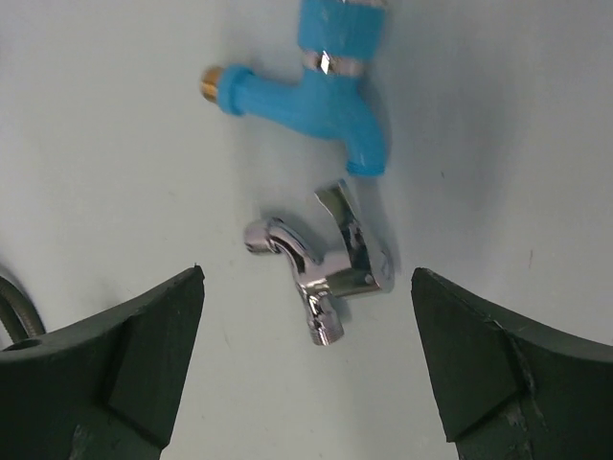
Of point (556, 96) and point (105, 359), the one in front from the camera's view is point (105, 359).
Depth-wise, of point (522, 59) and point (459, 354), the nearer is point (459, 354).
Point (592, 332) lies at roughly 175 millimetres from the camera.
